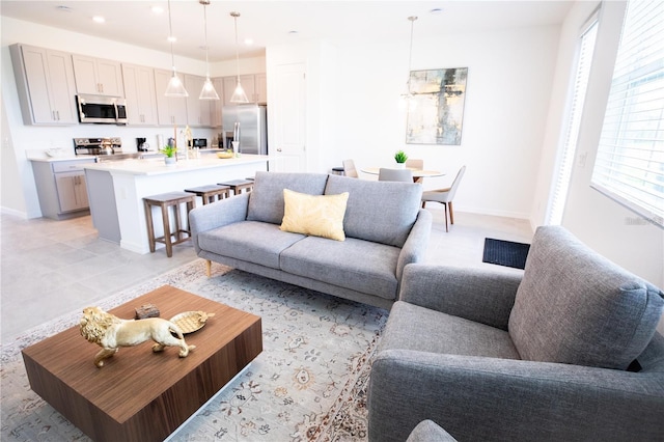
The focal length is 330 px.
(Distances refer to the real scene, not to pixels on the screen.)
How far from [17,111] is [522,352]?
6.52 meters

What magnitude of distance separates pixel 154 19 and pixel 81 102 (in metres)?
1.82

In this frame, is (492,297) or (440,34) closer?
(492,297)

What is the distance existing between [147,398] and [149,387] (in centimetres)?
6

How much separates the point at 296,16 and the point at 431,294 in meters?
4.24

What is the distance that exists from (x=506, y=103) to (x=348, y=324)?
4.52 m

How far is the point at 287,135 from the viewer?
19.9 ft

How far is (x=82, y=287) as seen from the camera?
8.91 feet

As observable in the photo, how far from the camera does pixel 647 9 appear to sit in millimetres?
1823

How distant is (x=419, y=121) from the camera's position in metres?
5.54

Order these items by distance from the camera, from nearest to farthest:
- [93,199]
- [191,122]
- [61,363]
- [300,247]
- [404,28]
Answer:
[61,363] < [300,247] < [93,199] < [404,28] < [191,122]

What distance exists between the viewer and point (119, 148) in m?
5.77

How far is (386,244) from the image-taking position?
8.33 feet

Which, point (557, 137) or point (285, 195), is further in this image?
point (557, 137)

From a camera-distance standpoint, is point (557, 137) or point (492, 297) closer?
point (492, 297)

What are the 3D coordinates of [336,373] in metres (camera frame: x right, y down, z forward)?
(0.03, 0.84, 1.80)

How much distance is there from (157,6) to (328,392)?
472cm

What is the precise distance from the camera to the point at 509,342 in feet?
4.48

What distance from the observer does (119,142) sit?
19.0 feet

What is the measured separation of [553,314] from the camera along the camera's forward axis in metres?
1.09

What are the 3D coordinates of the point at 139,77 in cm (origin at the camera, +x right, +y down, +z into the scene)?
(-343, -256, 585)

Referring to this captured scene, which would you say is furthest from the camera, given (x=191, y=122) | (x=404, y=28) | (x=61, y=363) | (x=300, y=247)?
(x=191, y=122)

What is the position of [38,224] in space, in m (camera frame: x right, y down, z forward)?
(-4.08, 0.05, 4.56)
